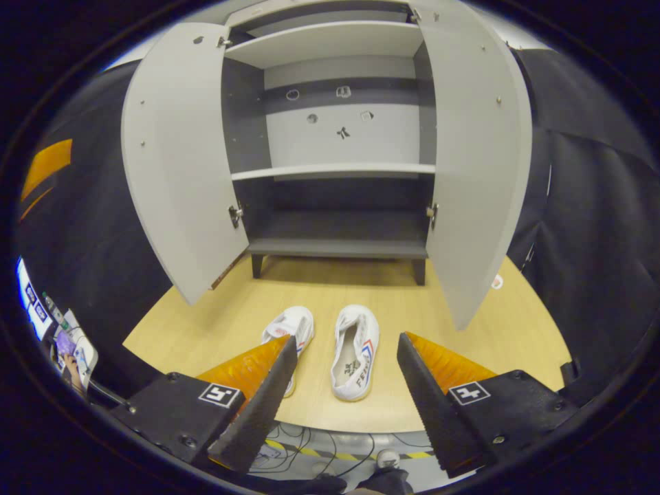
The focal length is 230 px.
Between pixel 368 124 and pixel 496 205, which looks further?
pixel 368 124

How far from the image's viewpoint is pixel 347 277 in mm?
601

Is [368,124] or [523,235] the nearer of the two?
[368,124]

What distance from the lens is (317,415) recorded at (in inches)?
10.38

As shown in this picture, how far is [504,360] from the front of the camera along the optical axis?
11.00 inches

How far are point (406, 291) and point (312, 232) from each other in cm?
31.0

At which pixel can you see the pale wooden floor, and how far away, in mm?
(484, 337), 350 mm

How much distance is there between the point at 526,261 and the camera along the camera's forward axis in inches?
36.28

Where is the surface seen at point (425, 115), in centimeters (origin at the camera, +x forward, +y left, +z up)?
(45.4, -25.4, 41.3)

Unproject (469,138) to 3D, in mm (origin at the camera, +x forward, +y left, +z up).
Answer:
(218, -187, 171)

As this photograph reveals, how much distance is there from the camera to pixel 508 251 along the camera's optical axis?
3.056ft

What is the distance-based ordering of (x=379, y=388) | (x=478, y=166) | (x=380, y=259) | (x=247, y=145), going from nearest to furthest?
1. (x=478, y=166)
2. (x=379, y=388)
3. (x=247, y=145)
4. (x=380, y=259)

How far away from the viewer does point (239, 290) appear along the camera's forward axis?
57.8 cm

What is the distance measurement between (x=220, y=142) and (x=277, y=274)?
1.451 ft

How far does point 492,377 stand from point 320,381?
352mm

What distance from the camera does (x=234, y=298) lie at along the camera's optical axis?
0.550m

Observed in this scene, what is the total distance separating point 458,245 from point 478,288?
0.093 metres

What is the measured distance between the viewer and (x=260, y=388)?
0.265ft
